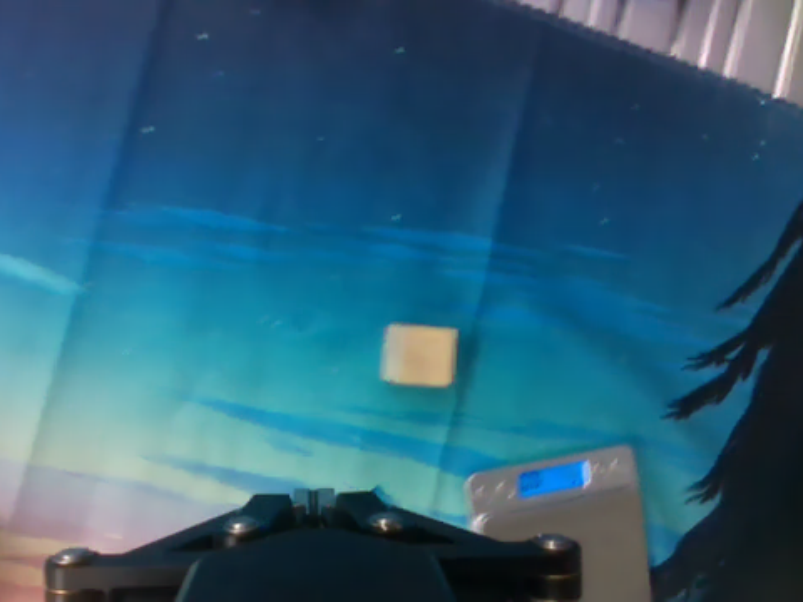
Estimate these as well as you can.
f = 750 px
Prompt: The block @ x=420, y=345 — how wide is it in reality?
Response: 4.3 centimetres.

